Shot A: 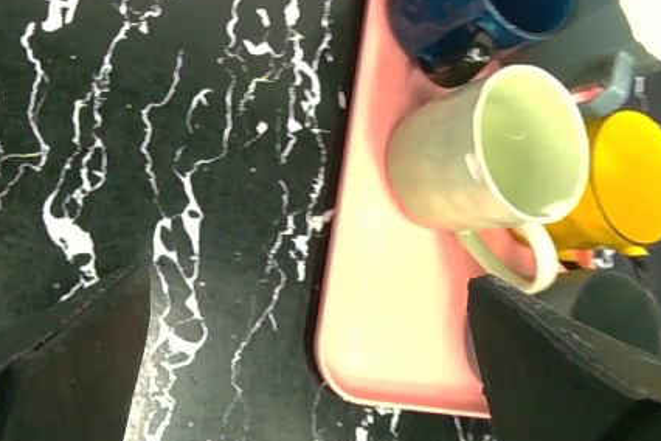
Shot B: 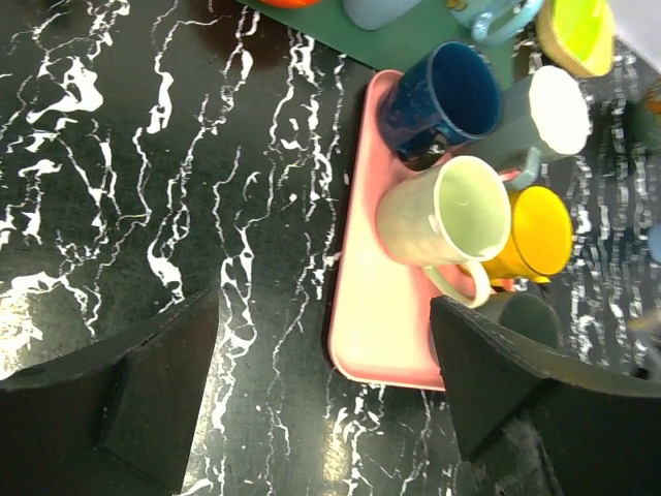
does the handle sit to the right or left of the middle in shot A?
right
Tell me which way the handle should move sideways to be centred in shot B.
left
